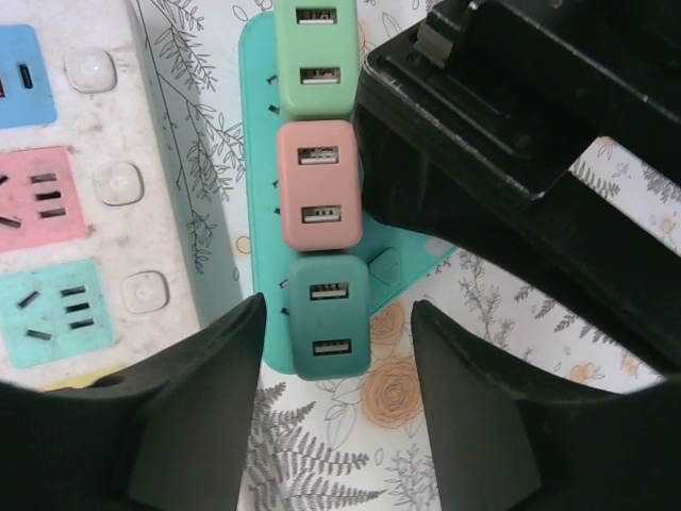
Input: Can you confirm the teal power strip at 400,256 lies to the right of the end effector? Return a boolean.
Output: true
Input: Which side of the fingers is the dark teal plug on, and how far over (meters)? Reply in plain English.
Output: To be in line with the dark teal plug, the fingertips should slide 0.002 meters left.
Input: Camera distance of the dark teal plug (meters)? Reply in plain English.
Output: Relative to the camera, the dark teal plug sits at a depth of 0.135 meters.
